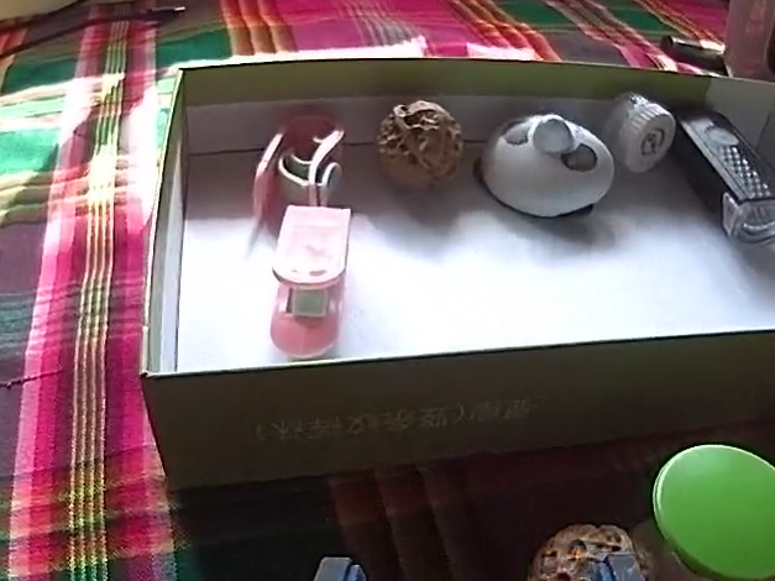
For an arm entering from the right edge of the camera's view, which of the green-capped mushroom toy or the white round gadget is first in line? the green-capped mushroom toy
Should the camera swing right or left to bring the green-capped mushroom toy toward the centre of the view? right
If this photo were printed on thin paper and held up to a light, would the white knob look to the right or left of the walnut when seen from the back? left
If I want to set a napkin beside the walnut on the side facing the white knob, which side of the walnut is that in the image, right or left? right
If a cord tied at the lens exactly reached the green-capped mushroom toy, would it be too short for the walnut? yes
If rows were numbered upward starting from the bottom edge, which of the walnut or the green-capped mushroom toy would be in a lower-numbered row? the green-capped mushroom toy
